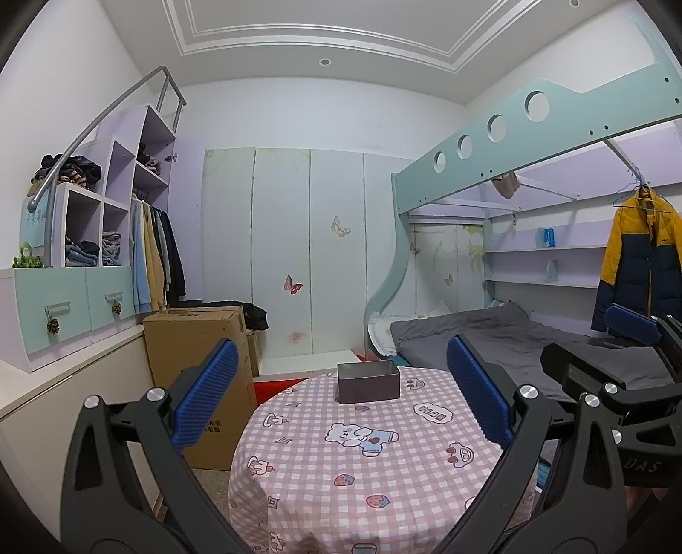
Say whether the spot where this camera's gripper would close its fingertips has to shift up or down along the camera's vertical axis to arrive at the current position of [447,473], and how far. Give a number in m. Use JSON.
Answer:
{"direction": "down", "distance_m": 0.280}

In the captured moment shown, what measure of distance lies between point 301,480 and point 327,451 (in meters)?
0.084

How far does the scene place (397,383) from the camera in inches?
21.39

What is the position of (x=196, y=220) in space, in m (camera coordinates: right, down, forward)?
(-0.952, -0.277, 1.512)

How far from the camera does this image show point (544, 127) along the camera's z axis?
1.999ft

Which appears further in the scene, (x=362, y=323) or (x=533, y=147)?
(x=362, y=323)

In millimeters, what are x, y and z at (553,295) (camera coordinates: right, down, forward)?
(1470, 229, 1400)

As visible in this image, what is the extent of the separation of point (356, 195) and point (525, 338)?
1.463m

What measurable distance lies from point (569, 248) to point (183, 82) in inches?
121.05

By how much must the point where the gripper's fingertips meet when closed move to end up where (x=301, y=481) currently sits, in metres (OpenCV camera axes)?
(-0.061, 0.289, 0.155)

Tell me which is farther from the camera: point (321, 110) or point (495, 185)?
point (321, 110)

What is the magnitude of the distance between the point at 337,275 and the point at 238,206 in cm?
82.9

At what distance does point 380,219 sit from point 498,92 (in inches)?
65.25

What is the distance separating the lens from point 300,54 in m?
1.489

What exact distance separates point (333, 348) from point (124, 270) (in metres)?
1.402

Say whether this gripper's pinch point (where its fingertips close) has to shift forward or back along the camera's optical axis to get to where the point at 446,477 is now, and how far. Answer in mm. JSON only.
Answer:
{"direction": "forward", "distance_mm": 138}

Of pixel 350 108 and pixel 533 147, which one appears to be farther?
pixel 350 108

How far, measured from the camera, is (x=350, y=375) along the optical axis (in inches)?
24.51

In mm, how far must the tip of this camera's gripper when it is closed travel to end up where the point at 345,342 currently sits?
1754

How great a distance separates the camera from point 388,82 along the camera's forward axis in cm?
190.0

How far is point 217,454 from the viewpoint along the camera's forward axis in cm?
90.1

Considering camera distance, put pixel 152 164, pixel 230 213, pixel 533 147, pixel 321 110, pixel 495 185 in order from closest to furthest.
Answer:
pixel 533 147
pixel 495 185
pixel 152 164
pixel 230 213
pixel 321 110

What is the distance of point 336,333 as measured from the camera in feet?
5.876

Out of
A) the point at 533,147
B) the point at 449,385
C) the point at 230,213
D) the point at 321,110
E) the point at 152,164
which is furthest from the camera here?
the point at 321,110

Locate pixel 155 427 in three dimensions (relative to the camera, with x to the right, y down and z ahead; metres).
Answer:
(-0.054, 0.048, 0.050)

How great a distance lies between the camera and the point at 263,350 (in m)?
1.660

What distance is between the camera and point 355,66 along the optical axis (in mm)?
1680
